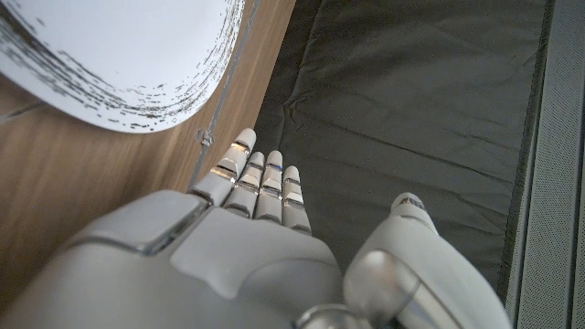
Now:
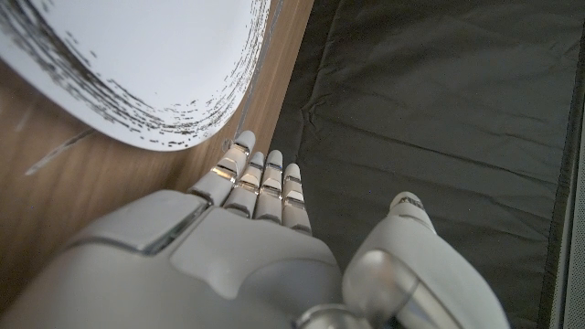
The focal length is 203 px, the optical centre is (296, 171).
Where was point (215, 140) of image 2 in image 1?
[187, 128]
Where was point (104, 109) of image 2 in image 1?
[53, 80]
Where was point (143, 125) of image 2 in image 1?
[101, 103]
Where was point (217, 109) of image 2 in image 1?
[187, 95]
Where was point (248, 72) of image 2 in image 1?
[222, 61]
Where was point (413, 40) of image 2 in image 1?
[391, 43]
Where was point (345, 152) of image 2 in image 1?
[325, 148]
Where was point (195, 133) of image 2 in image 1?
[162, 118]
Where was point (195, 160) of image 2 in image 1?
[164, 147]
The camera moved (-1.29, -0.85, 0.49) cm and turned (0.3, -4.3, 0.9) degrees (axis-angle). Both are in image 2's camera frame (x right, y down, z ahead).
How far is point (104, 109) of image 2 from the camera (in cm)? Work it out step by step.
Match in image 1: (53, 80)
Lens distortion: small, but non-square pixels can throw off triangulation
Depth: about 9.3 cm
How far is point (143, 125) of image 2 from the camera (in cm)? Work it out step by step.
Match in image 1: (101, 103)
Lens distortion: small
Corrected for the turn = (101, 103) rotated by (-0.3, 4.3, -0.9) degrees = (128, 111)
Shift in x = 128 - 143 = -15 px
Pixels from centre = 128 - 296 = -168 px
Depth = (focal length * move right - pixels from centre * move ahead) / shift = (203 * (-1.29) - (-168) * 0.49) / (-15) = (-261.87 - (-82.32)) / (-15) = -179.55 / (-15) = 12.0 cm
